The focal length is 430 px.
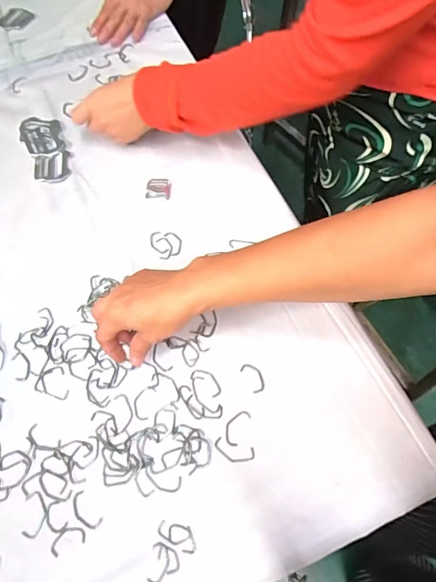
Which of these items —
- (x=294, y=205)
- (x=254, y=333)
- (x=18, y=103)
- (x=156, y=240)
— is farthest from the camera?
(x=294, y=205)

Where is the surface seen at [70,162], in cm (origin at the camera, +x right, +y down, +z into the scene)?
(-20.1, -17.5, 58.5)

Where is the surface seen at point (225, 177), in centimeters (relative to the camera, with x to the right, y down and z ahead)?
(1.0, -15.1, 57.1)

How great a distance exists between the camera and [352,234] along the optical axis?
1.039ft

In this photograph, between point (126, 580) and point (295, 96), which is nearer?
point (126, 580)

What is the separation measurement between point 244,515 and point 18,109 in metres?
0.616

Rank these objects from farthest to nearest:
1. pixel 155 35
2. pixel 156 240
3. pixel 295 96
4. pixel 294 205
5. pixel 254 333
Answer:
pixel 294 205 > pixel 155 35 > pixel 156 240 > pixel 254 333 > pixel 295 96

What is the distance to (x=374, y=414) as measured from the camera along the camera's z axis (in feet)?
1.403

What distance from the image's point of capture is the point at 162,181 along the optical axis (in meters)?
0.564

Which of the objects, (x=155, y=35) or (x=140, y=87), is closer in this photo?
(x=140, y=87)

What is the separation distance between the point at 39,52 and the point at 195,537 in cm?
73.0

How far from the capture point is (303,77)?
409mm

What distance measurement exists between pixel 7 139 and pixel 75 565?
53.6 cm

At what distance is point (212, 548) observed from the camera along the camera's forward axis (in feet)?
1.244

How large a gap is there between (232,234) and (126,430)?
10.01 inches

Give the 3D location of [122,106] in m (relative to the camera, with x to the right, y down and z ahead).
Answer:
(-0.117, -0.227, 0.527)

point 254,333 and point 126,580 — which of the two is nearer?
point 126,580

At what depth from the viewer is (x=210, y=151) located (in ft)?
1.919

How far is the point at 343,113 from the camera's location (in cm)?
54.5

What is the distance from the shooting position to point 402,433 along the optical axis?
1.367 feet

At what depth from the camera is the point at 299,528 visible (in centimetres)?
38.3

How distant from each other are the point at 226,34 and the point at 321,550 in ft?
2.040

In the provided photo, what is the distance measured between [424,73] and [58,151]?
46.1 centimetres
